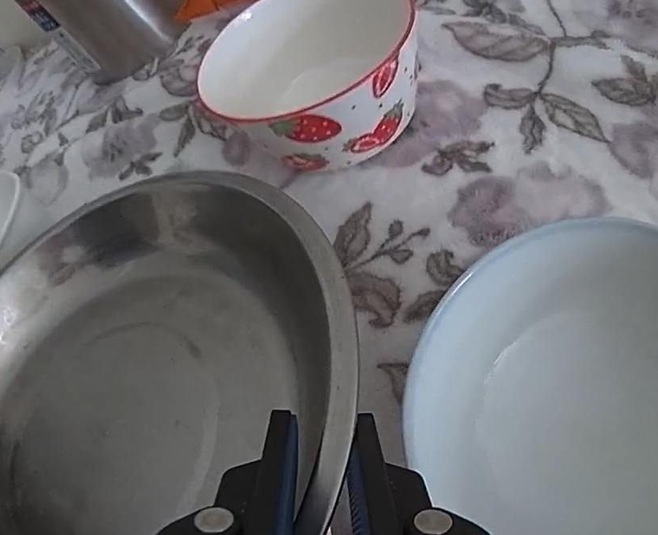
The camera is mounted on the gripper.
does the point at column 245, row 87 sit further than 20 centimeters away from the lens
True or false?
true
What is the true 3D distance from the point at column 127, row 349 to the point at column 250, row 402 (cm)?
Looks like 7.1 centimeters.
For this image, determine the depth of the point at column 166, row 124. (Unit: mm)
321 millimeters.
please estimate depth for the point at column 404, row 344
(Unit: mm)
I'd say 197 millimeters.
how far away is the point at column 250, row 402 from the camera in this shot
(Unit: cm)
Approximately 16.2 centimeters.
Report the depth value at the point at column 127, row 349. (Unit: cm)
It's 19.8 centimeters away.
